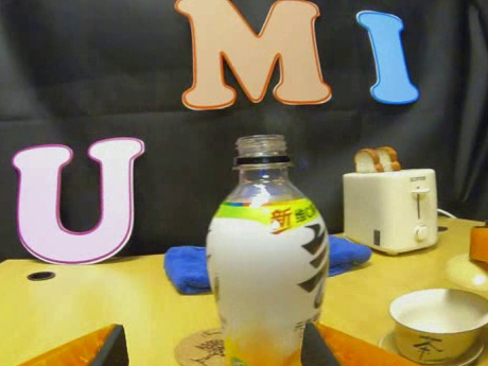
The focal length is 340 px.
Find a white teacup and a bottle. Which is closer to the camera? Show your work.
White teacup: at (439, 336), depth: about 16.8 cm
Bottle: at (269, 232), depth: about 14.5 cm
Compare the depths: 14.5 < 16.8
Closer to the camera: bottle
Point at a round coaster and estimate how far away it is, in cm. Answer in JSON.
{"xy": [198, 352], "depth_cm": 29.1}
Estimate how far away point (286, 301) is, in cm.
14.4
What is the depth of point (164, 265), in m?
0.57
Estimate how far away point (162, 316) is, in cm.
39.6
